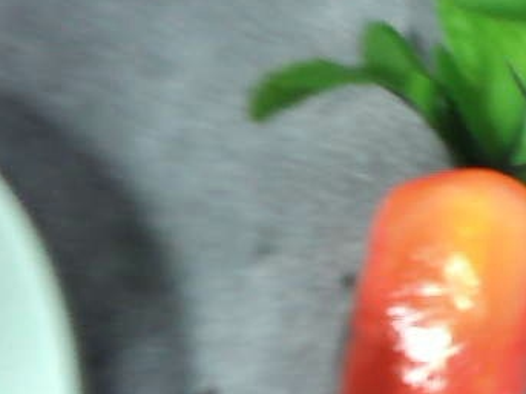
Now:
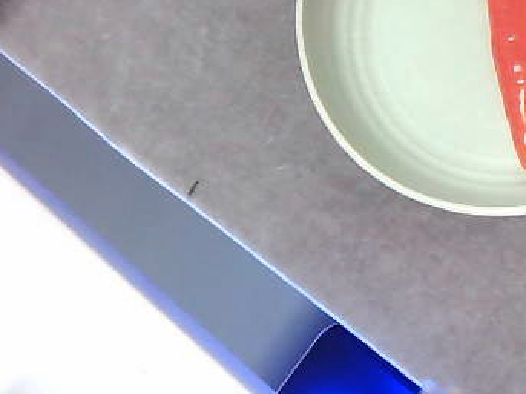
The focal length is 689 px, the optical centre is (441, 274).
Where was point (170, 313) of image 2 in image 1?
out of view
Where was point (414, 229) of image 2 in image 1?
out of view
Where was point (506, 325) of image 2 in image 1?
out of view
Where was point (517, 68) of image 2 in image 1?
out of view
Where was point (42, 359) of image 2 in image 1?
out of view
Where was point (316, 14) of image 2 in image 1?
out of view
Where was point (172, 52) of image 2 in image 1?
out of view
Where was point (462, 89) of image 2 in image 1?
out of view
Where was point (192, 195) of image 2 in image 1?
out of view
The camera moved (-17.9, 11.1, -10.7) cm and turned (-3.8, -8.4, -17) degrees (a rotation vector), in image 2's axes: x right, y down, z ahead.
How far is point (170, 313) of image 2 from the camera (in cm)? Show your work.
In image 1: out of view, so can't triangulate
Depth ≈ 34.1 cm
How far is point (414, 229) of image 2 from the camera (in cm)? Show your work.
In image 1: out of view, so can't triangulate
Depth ≈ 31.6 cm
